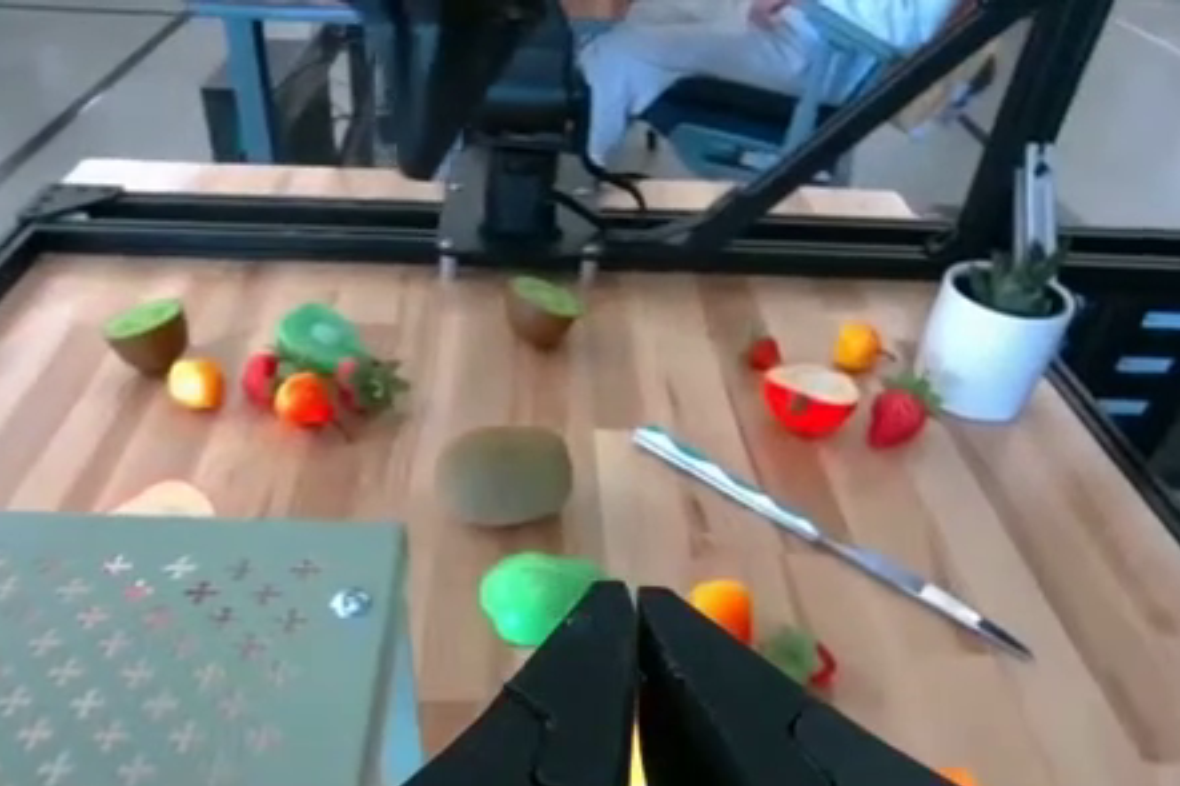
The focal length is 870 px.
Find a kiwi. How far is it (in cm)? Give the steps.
Location: (147, 334)
Opposite edges: (113, 348), (188, 330)
Span in pixels = √((188 − 113)² + (348 − 330)²) = 77 px
Physical span ≈ 4.4 cm
Depth = focal length × physical span / span in pixels = 870 × 4.4 / 77 = 49.7 cm
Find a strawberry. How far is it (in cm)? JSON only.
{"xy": [904, 403], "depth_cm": 50.9}
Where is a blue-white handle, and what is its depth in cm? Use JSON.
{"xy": [656, 440], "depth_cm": 49.8}
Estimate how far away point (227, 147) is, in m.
2.036
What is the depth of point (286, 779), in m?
0.175
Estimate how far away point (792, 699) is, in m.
0.074
